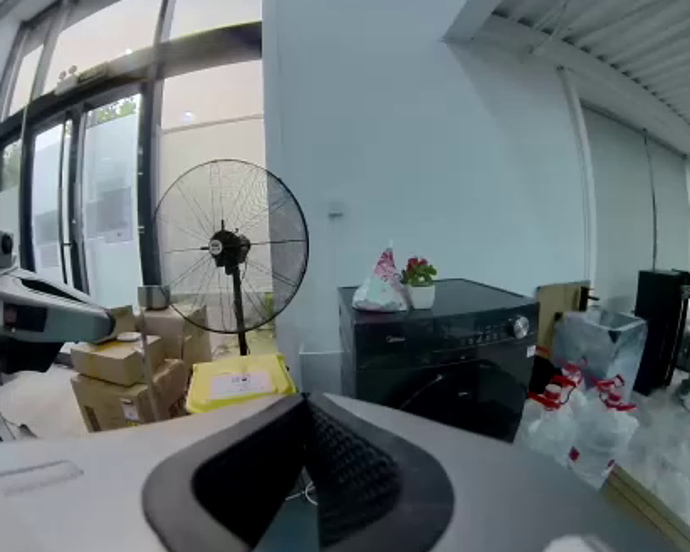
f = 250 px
The camera is separated from the spot at pixel [534, 296] by 1.54 metres.
As the crow flies, the spot at pixel [180, 138] to the spot at pixel [281, 153] is 0.92 metres.
Between the spot at pixel [388, 41] and the spot at pixel [511, 309], the greater distance from the camera belongs to the spot at pixel [388, 41].
Between the spot at pixel [163, 114] and the spot at pixel [534, 296], the distance is 2.92 metres.
